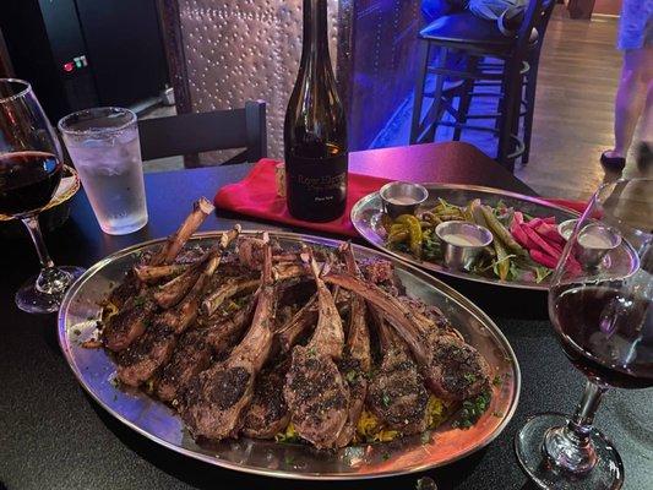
Does the silver oval platter at 289,452 lie farther from the camera than the red cloth napkin at 276,210? no
Estimate the camera's range to pixel 17,335. (Unit: cm) Leave out the unit. 80.6
Is pixel 583,245 or the glass of water at 108,165 the nearer one? pixel 583,245
Pixel 444,380 and pixel 43,327: which one is nearer to the camera? pixel 444,380
Estimate how far the red cloth napkin at 276,210 lies from the silver oval platter at 289,452 in the physical scene. (Unit: cm) Leave out the unit. 41.1
